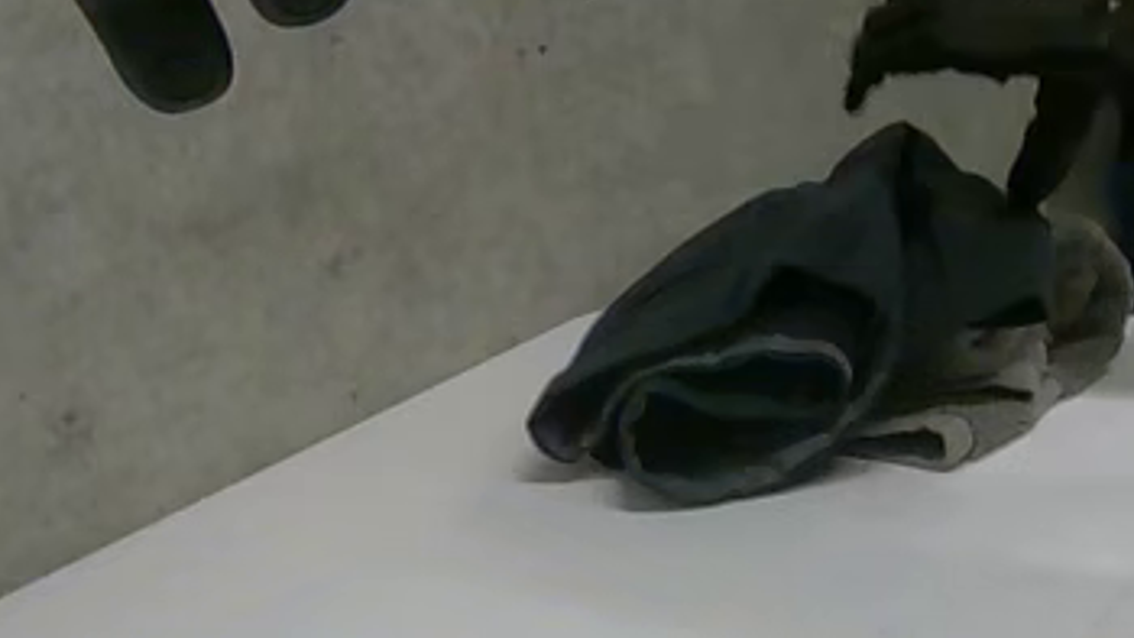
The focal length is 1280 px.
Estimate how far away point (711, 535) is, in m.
0.591
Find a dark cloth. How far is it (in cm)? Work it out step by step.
Location: (737, 367)
Opposite edges: (596, 458), (1002, 191)
Apparent span = sqrt((1002 - 596)**2 + (458 - 191)**2) = 486 px
Real span ~ 24.6 cm
Depth = focal length * real span / apparent span = 1280 * 24.6 / 486 = 64.8 cm
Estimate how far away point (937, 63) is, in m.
0.602
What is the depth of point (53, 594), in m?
0.678
